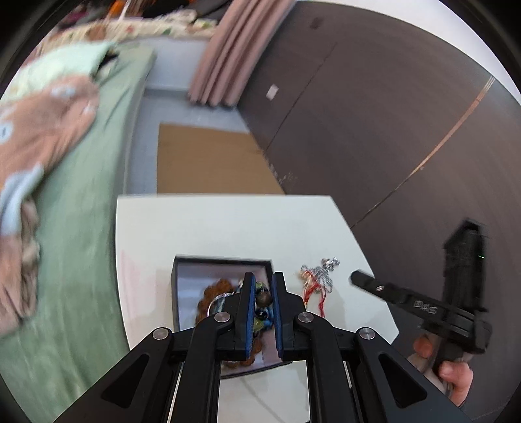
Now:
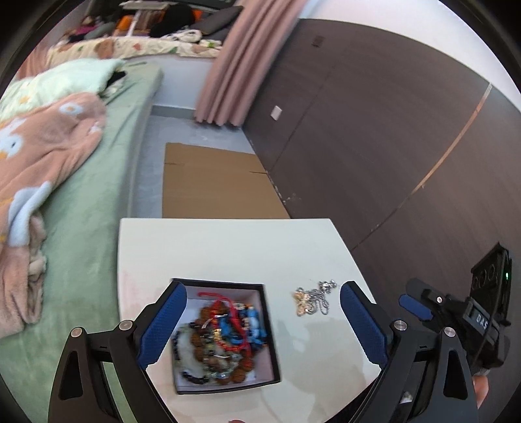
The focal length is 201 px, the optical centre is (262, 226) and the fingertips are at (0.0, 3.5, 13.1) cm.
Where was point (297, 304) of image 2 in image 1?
[302, 282]
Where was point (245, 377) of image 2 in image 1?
[254, 360]
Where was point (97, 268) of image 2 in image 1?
[93, 251]
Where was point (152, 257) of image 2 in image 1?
[151, 236]
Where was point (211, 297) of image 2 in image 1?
[217, 274]
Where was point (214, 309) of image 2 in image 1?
[220, 287]
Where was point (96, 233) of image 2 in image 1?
[91, 214]
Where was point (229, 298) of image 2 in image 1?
[235, 275]
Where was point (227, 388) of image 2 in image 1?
[236, 373]
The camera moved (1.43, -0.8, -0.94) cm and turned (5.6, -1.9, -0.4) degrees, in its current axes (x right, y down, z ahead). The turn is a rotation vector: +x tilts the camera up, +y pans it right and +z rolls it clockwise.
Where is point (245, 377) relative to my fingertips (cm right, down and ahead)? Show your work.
Same point in image 1: (254, 360)
Lens distortion: too large to triangulate
Depth by eye: about 17.9 cm
Right of the camera: about -1.9 cm
Down from the camera: about 17.1 cm
Offset = (right, down, depth) - fingertips = (-1.9, 17.1, 17.9) - (0.0, 3.5, 13.1) = (-1.9, 13.6, 4.8) cm
Between the fingers? no
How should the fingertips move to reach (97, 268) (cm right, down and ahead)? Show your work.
Same point in image 1: (93, 251)
Lens distortion: too large to triangulate
Depth by eye: about 19.3 cm
Right of the camera: about -21.6 cm
Down from the camera: about 5.6 cm
Offset = (right, down, depth) - fingertips = (-21.6, 5.6, 19.3) - (0.0, 3.5, 13.1) = (-21.6, 2.1, 6.2) cm
Between the fingers? no
